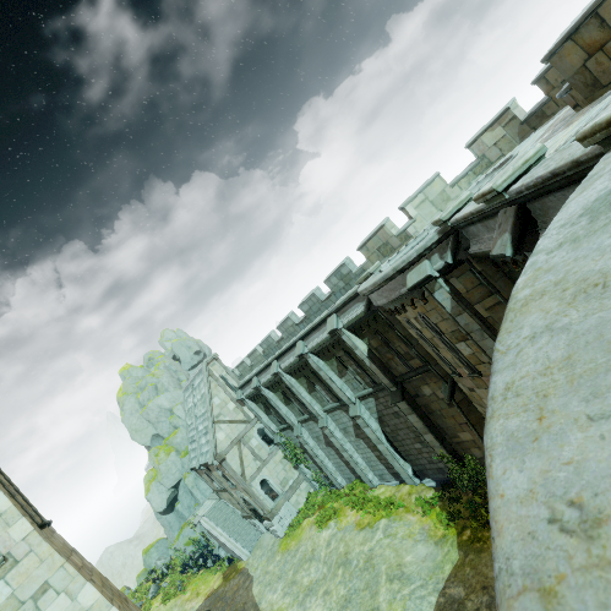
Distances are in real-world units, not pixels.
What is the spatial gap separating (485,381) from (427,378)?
5.37 m

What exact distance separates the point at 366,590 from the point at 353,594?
83cm

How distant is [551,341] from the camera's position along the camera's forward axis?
1.67 m

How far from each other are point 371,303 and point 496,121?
30.2ft

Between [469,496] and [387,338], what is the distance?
800cm

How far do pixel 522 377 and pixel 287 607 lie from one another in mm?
24841

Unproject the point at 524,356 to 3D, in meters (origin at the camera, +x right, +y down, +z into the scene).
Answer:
(0.93, 0.22, 1.72)

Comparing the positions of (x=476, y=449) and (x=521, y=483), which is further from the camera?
(x=476, y=449)

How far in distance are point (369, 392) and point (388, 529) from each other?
669cm

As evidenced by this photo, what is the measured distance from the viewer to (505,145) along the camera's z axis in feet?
55.0

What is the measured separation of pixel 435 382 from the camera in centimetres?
1738

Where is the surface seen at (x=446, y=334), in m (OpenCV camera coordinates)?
(4.25, 0.92, 12.14)

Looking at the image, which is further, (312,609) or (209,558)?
(209,558)

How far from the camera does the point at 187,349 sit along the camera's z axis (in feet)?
205

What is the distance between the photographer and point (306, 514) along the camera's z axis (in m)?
27.1

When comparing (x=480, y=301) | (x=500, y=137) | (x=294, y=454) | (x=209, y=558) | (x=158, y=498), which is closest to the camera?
(x=480, y=301)

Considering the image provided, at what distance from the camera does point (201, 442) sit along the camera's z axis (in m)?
31.4

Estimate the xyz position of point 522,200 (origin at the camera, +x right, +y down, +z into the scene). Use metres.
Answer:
(3.27, -1.58, 6.18)

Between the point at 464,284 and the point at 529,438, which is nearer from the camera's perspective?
the point at 529,438

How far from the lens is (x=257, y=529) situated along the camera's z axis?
102 feet

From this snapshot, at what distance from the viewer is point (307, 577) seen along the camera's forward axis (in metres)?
21.5

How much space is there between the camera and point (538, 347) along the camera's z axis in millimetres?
1706

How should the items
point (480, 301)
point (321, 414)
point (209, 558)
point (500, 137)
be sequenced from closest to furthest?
point (480, 301)
point (500, 137)
point (321, 414)
point (209, 558)
